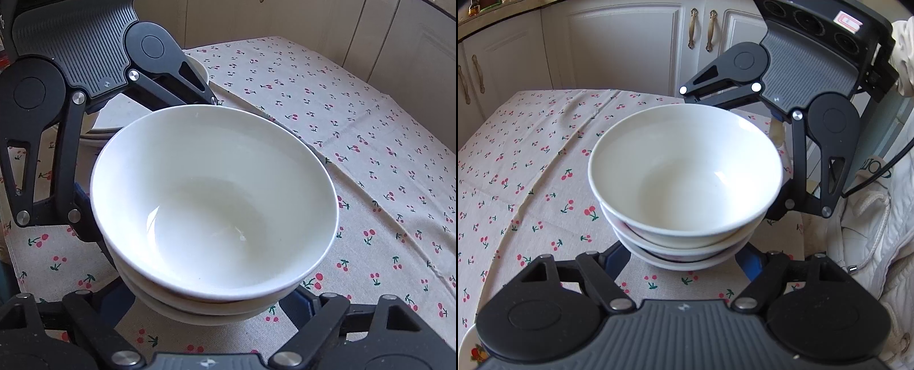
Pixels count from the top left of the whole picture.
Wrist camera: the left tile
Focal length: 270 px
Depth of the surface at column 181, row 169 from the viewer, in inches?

5.8 inches

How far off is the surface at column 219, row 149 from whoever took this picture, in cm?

15.1 centimetres

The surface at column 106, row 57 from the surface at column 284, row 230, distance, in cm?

13.7 centimetres

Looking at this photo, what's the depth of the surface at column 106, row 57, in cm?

13.6 centimetres

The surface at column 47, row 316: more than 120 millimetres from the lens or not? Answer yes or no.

No

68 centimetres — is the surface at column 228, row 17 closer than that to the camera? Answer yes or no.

No

